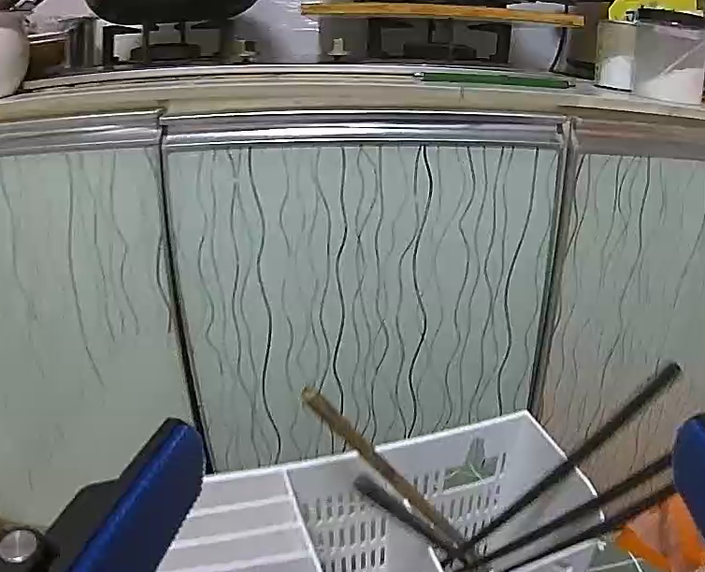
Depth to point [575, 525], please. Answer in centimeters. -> roughly 25.2 centimeters
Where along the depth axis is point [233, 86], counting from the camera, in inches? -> roughly 22.8 inches
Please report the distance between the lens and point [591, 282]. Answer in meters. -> roughly 0.658 meters
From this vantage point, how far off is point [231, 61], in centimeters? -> roughly 71.4 centimeters
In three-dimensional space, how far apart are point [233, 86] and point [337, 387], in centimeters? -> roughly 38.6 centimeters
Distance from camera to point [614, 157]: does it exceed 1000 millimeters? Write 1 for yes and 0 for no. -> 0
